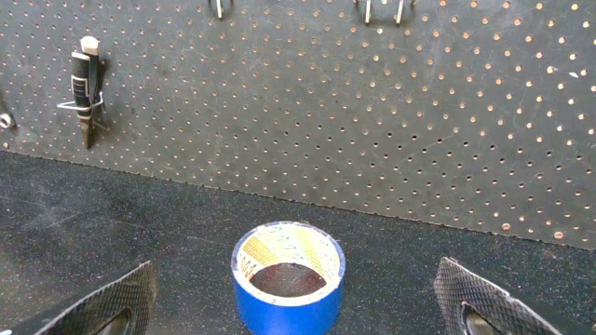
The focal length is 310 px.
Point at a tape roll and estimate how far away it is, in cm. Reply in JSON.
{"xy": [286, 302], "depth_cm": 20.3}
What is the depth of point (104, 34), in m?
0.367
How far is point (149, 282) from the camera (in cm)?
9.3
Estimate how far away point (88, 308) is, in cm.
6.8
